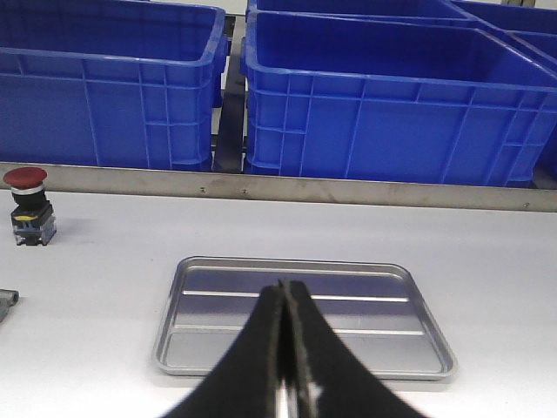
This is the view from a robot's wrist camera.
**Teleop check — nudging the hand 4.1 inches forward, would it still be short of the silver tray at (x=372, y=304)? (yes/no)**
yes

**Which way is the silver tray, left or right of the gripper jaws? Reply in plain English.**
The silver tray is positioned to the gripper's right.

